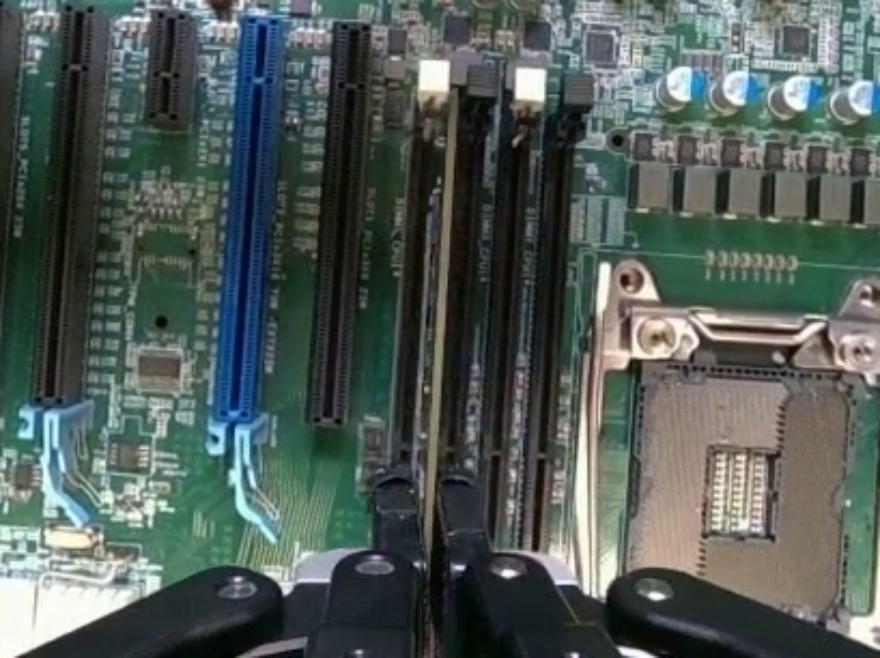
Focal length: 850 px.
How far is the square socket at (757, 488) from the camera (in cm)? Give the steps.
Physical span ≈ 4.4 cm
Opposite edges: (635, 478), (826, 494)
Span in pixels = √((826 − 635)² + (494 − 478)²) = 192 px
Depth = focal length × physical span / span in pixels = 850 × 4.4 / 192 = 19.5 cm
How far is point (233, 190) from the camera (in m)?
0.19
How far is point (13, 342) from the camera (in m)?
0.19
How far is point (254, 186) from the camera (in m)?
0.19
